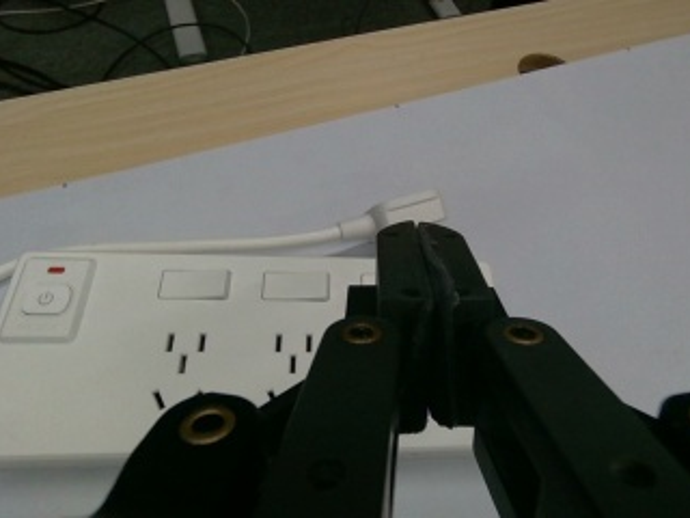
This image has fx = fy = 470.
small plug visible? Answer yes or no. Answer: Yes.
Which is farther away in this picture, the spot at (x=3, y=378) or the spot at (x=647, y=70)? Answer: spot at (x=647, y=70)
